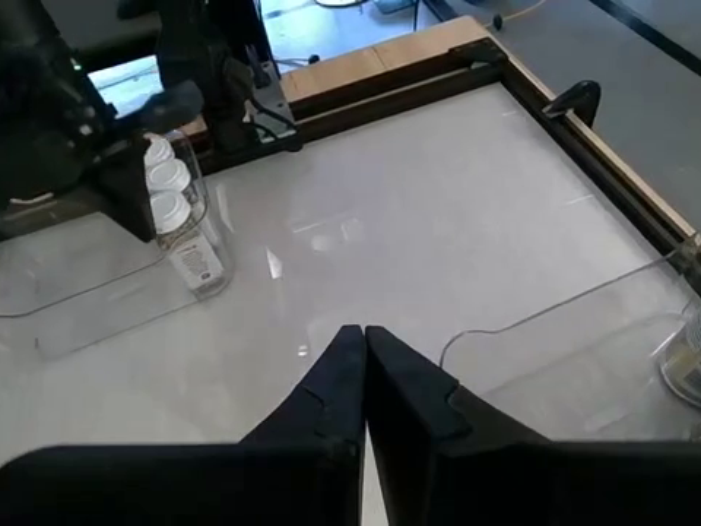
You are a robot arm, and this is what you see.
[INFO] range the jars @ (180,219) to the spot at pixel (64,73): 161 millimetres
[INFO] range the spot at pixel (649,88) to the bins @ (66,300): 2165 millimetres
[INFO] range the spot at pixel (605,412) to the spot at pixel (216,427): 322 millimetres
